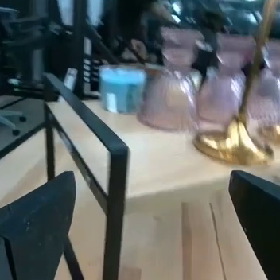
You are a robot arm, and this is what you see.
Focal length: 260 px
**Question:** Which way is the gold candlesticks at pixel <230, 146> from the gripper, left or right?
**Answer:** right

